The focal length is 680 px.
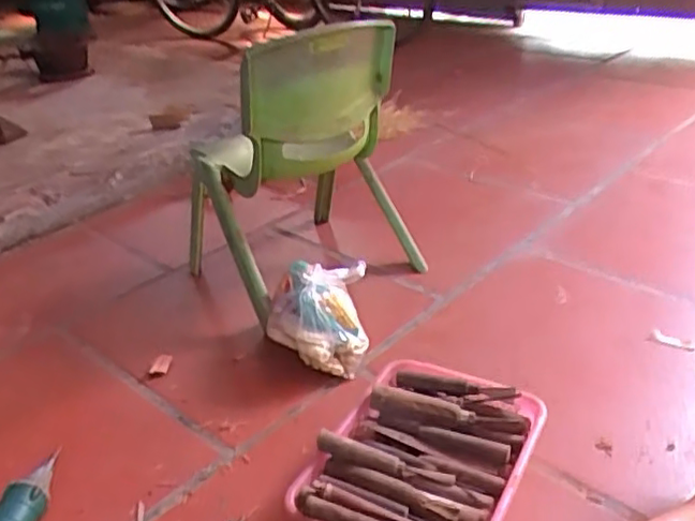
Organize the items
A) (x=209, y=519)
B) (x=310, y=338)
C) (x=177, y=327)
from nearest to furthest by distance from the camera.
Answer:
1. (x=209, y=519)
2. (x=310, y=338)
3. (x=177, y=327)

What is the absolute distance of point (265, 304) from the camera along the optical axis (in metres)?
1.148

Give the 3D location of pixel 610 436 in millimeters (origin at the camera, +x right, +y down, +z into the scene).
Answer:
(380, 255, 979)

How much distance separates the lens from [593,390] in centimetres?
107.0

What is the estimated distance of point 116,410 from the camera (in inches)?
41.40

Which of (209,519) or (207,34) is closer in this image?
(209,519)

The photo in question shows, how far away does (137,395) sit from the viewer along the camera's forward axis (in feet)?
3.523

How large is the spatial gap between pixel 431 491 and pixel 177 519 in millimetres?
321

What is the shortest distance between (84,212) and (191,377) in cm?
64.5

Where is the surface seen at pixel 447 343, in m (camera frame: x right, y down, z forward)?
(0.171, 0.142, 1.158)

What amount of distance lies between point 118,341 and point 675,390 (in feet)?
3.025

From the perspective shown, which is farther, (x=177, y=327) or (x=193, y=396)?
(x=177, y=327)

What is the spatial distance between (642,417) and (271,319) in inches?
23.19

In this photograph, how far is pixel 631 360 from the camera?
1.114 meters

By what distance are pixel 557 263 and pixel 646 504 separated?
56.2 centimetres

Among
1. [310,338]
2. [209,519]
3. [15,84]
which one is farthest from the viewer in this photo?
[15,84]

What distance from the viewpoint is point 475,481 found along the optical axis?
0.819m

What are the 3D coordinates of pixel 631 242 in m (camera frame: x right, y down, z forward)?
(0.578, -0.036, 1.381)

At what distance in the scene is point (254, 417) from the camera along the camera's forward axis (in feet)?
3.314

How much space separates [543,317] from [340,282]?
1.229 ft

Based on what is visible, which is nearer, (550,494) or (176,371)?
(550,494)

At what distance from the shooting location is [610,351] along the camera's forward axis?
1.135 m

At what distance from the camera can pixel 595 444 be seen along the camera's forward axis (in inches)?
38.05
